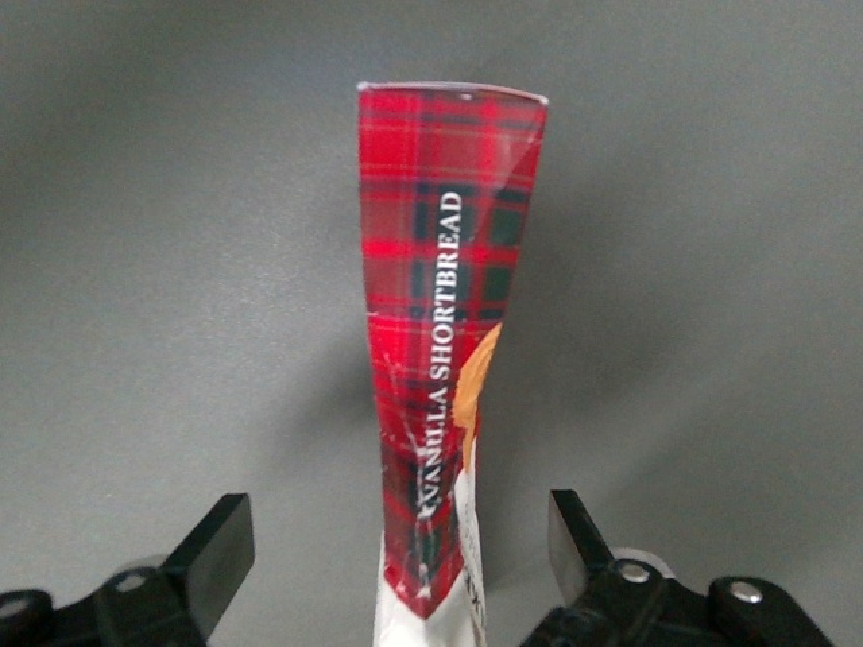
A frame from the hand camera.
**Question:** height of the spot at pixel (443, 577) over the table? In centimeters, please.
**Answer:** It's 10.6 cm up.

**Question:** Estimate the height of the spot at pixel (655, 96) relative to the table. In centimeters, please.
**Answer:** Its height is 0.0 cm.

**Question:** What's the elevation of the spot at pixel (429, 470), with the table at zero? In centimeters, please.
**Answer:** Its height is 10.7 cm.

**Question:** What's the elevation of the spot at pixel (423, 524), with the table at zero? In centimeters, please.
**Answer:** Its height is 10.8 cm.

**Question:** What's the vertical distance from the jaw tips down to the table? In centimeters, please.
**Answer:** The tips are 6.9 cm up.

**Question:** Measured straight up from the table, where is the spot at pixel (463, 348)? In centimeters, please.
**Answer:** Its height is 10.5 cm.

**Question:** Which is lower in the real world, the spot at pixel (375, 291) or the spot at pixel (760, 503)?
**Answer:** The spot at pixel (760, 503) is lower.

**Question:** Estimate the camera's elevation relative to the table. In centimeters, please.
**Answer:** The camera is at 21.7 cm.

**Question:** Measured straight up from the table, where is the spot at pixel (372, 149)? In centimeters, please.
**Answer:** It's 9.8 cm up.

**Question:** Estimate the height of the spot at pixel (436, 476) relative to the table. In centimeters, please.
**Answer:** It's 10.7 cm up.

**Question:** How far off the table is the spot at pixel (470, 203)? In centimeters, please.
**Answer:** Its height is 10.2 cm.

